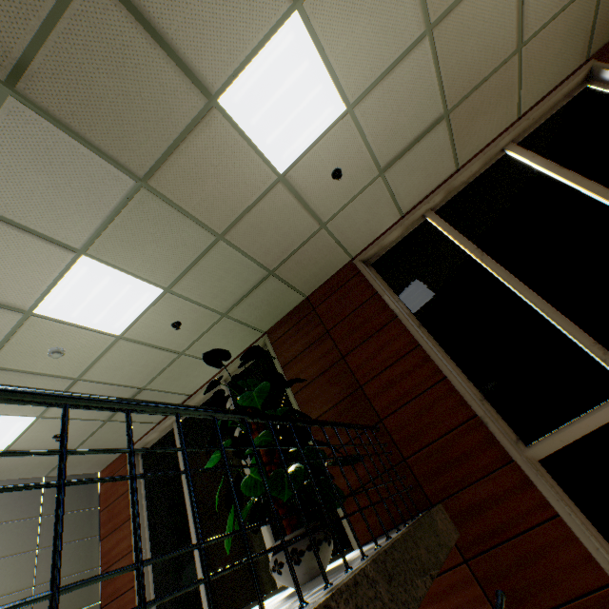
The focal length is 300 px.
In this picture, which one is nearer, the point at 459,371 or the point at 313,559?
the point at 313,559

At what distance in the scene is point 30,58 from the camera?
6.83 feet

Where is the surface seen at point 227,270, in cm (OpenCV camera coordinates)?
(-103, -45, 409)

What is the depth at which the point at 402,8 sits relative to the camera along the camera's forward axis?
9.07 ft

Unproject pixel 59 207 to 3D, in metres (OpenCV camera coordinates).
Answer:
(-2.23, -0.88, 2.77)

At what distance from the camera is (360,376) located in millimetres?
4227

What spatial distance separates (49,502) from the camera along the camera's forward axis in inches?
221

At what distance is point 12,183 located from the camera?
251 cm

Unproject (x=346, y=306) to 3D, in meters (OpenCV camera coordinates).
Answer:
(0.66, 0.04, 4.73)

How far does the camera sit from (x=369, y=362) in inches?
166

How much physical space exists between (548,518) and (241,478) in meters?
3.10

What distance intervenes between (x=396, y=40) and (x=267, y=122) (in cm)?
146

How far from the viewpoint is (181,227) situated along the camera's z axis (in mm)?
3385

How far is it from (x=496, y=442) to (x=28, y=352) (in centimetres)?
547

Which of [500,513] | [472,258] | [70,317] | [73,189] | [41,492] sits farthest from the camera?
[41,492]

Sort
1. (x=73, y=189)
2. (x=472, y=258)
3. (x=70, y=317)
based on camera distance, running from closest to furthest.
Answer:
(x=73, y=189) < (x=70, y=317) < (x=472, y=258)

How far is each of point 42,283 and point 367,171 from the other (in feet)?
12.8

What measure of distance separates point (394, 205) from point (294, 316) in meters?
2.36

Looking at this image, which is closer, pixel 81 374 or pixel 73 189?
pixel 73 189

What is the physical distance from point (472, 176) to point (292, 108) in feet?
10.0

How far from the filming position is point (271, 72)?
8.87 feet

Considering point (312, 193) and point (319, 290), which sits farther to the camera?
point (319, 290)

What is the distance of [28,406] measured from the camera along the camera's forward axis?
435 cm
